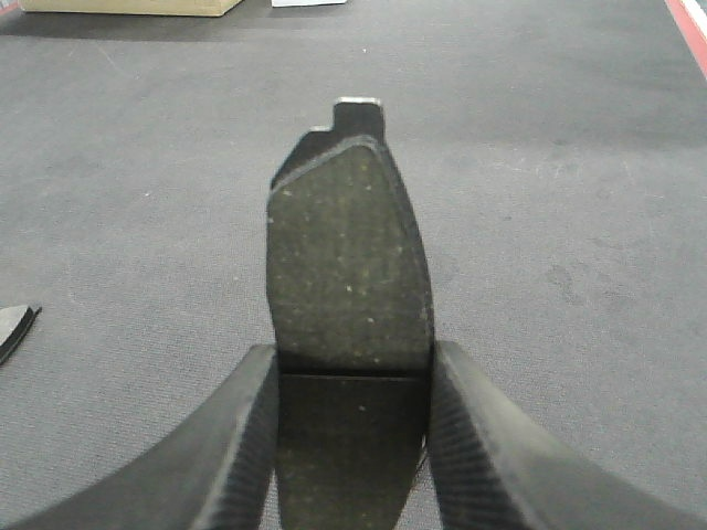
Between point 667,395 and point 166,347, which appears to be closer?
point 667,395

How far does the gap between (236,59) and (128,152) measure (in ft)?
0.919

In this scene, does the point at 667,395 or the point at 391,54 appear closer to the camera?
the point at 667,395

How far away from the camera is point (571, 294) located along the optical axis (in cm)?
43.2

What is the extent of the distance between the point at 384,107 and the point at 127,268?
374 millimetres

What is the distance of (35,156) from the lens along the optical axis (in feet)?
2.205

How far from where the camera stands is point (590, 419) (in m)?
0.352

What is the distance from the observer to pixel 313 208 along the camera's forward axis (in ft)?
0.351

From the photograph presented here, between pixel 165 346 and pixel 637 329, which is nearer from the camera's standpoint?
pixel 637 329

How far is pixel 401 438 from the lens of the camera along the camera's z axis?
0.120 meters

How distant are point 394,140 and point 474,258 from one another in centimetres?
21.5

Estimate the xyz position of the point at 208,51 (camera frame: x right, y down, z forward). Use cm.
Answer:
(-23.6, -31.8, 88.8)

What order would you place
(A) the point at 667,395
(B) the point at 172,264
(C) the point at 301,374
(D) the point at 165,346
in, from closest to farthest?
1. (C) the point at 301,374
2. (A) the point at 667,395
3. (D) the point at 165,346
4. (B) the point at 172,264

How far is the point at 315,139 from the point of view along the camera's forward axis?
0.356ft

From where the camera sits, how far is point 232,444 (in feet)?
0.263

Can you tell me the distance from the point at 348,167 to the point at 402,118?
588 mm

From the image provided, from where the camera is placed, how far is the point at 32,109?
775 mm

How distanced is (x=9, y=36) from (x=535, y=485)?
1254 mm

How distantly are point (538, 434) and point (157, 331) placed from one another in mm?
406

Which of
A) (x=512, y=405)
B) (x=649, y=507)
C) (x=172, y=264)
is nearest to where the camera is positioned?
(x=649, y=507)

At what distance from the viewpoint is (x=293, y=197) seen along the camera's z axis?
10.6 cm

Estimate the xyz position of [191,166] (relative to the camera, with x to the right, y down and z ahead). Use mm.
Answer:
(-186, -93, 627)

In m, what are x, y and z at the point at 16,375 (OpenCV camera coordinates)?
(-0.258, 0.098, 0.419)
